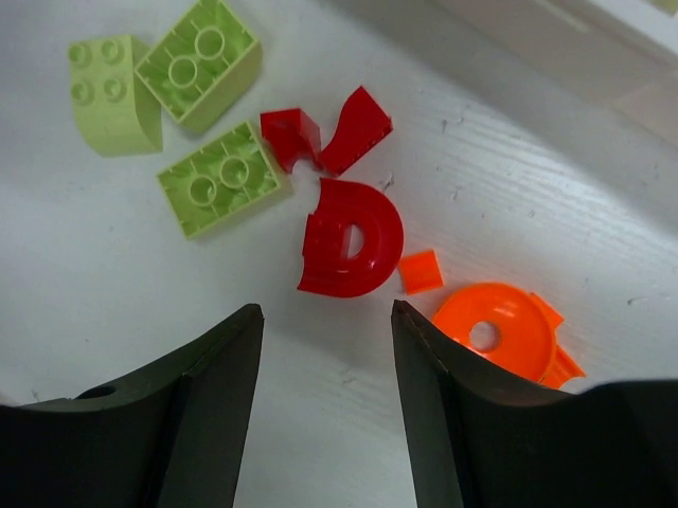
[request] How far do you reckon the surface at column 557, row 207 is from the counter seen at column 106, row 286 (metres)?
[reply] 0.21 m
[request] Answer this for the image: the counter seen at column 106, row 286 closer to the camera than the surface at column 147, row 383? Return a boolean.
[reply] False
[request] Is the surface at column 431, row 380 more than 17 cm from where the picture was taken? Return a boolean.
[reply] False
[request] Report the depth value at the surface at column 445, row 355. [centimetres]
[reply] 9 cm
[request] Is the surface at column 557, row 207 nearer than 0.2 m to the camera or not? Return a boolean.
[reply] True
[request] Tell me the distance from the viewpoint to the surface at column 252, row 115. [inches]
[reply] 7 in
